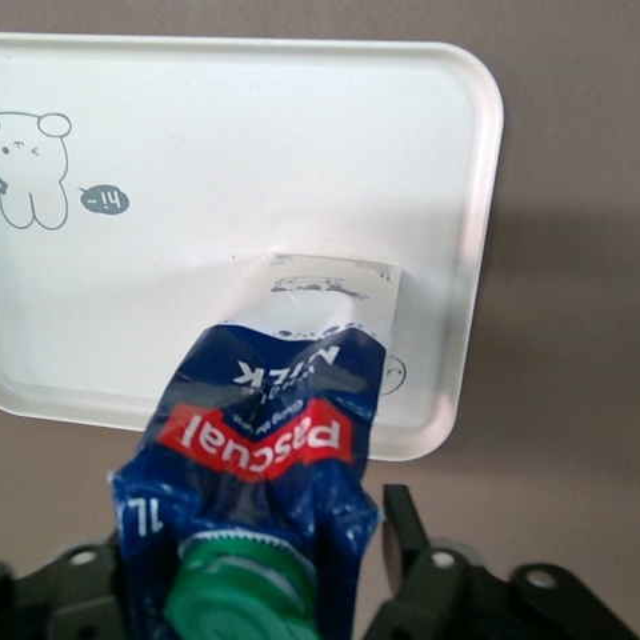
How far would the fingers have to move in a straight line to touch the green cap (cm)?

6.4 cm

